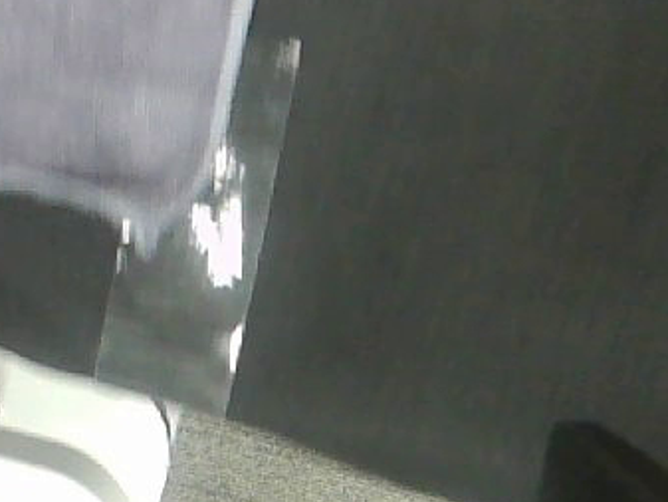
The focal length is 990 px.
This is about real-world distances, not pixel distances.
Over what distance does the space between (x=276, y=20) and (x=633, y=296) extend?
0.443 ft

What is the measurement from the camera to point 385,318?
310mm

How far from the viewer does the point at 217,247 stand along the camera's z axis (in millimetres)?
304

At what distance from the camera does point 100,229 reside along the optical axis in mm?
302

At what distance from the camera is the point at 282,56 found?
0.967 ft

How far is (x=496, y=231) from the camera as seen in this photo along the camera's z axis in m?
0.306

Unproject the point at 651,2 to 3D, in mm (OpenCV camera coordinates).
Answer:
(90, -71, 296)

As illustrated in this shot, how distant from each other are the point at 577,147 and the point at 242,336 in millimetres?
115

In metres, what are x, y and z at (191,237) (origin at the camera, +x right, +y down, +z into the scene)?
(-0.044, -0.004, 0.303)

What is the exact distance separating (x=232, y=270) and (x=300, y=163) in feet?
0.129

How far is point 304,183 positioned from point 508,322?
0.075 m

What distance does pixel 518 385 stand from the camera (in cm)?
31.5

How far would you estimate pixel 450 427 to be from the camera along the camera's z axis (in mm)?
316

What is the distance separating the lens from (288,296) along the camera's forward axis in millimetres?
308

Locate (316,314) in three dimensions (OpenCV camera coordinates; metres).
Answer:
(-0.006, 0.020, 0.309)

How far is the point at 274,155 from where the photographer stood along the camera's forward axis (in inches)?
11.80

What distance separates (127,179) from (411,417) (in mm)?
115
